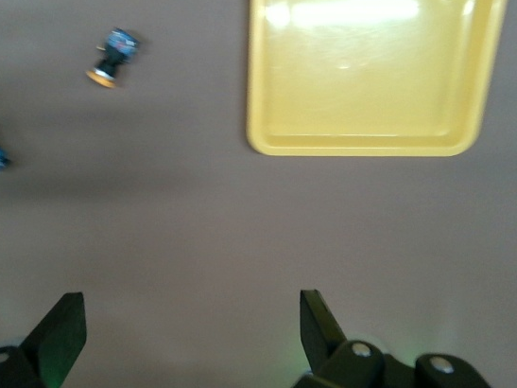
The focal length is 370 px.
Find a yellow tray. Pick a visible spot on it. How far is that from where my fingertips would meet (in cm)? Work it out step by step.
Where the fingertips would meet: at (192, 296), depth ≈ 16.4 cm
Yellow tray: at (372, 50), depth ≈ 51.9 cm
Ahead = object depth - fingertip depth = 51.9 - 16.4 = 35.5 cm
Right of the fingertips ≈ 23.4 cm
Down from the fingertips ≈ -22.1 cm
Straight-line distance = √(ahead² + right² + down²) = √(35.5² + 23.4² + (-22.1)²) = 47.9 cm
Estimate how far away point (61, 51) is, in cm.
52.5
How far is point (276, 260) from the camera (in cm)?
61.7
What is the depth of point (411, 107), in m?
0.543
